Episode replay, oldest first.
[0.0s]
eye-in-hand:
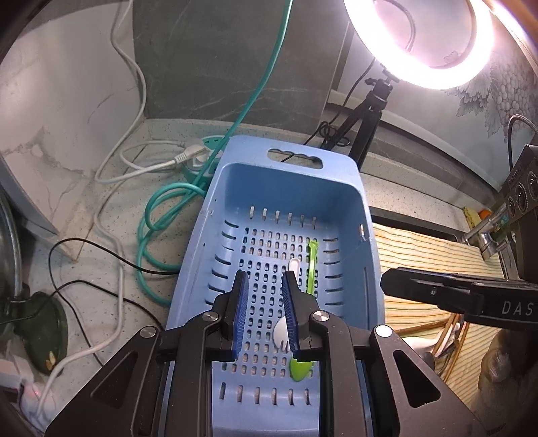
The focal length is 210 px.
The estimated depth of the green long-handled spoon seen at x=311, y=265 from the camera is twenty-five centimetres.
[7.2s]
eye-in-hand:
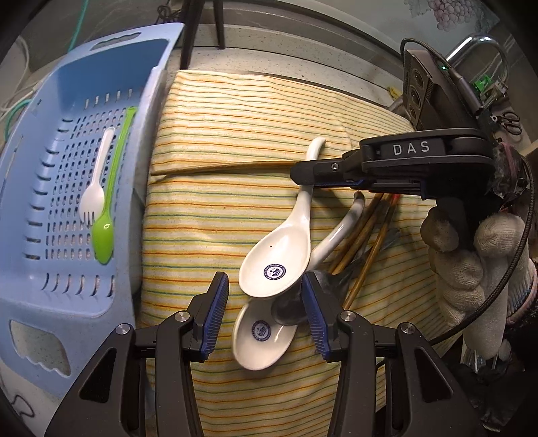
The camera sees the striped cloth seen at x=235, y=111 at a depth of eighteen centimetres.
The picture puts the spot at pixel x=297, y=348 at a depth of thirteen centimetres.
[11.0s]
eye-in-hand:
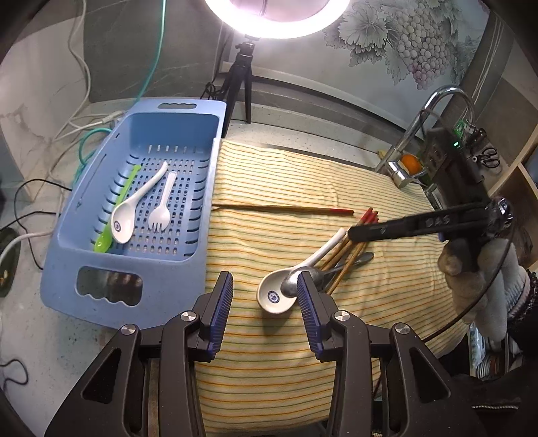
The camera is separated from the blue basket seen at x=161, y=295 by fourteen centimetres.
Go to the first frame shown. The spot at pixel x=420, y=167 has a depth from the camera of thirty-six centimetres.
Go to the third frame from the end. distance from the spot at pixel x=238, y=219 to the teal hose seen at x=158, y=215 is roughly twelve centimetres
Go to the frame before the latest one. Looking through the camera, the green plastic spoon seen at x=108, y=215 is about fourteen centimetres away.
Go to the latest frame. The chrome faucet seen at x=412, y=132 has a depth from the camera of thirty-four centimetres.
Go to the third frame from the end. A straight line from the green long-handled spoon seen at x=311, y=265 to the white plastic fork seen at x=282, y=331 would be nine centimetres long.
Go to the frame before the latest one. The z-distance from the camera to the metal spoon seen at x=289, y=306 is thirteen centimetres.
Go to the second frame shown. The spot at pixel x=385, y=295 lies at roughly sixteen centimetres from the camera.
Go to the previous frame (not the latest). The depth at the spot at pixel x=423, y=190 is eleven centimetres.
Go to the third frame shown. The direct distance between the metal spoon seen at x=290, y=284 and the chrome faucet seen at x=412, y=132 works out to forty-two centimetres.
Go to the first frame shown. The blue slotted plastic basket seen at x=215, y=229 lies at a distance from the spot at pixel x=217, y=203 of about three centimetres.
